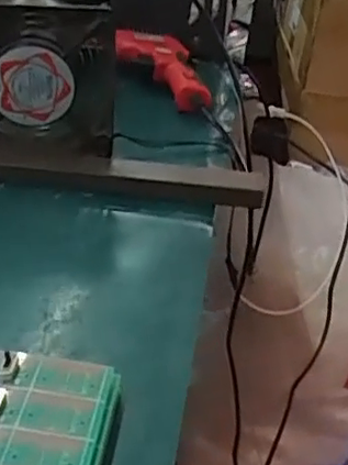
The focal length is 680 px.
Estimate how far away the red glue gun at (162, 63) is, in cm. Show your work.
Edge pixels: (118, 29), (210, 106)
Actual size: about 11.9 cm
Size in the image = sqrt((210 - 118)^2 + (106 - 29)^2) = 120 px
Depth = focal length * actual size / size in the image = 680 * 11.9 / 120 = 67.4 cm
